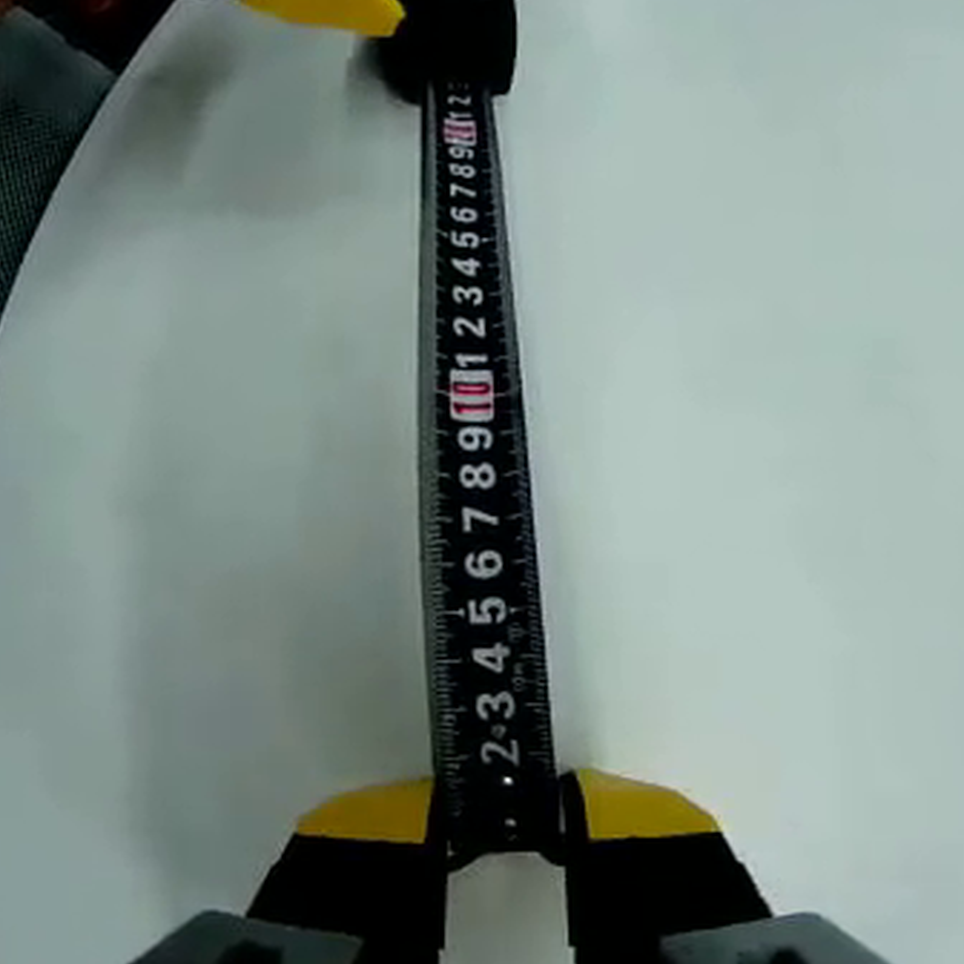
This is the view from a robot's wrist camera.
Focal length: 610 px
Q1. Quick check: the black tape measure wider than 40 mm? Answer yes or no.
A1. no

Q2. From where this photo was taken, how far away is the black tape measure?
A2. 110 mm

